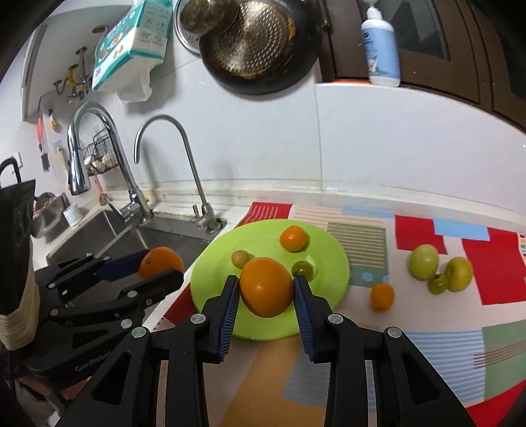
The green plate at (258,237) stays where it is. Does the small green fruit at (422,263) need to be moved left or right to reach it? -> left
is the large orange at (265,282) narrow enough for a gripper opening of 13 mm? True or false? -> false
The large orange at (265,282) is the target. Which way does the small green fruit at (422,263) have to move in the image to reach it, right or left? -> left
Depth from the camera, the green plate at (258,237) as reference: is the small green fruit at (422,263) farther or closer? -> closer
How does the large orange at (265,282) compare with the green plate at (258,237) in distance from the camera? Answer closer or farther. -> closer
